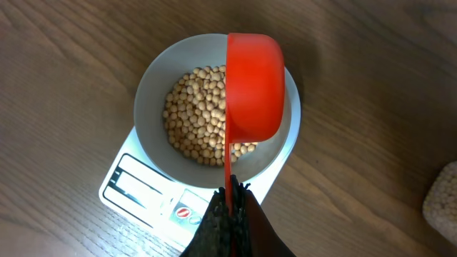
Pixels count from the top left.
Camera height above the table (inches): 10.2
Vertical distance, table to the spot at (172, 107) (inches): 2.0
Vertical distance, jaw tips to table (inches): 6.4
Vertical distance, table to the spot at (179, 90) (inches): 2.0
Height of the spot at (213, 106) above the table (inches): 2.1
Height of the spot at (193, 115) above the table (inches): 2.0
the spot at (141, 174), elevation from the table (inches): 0.8
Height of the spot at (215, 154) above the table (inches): 1.9
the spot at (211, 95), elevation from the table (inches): 2.1
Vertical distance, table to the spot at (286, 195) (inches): 0.0
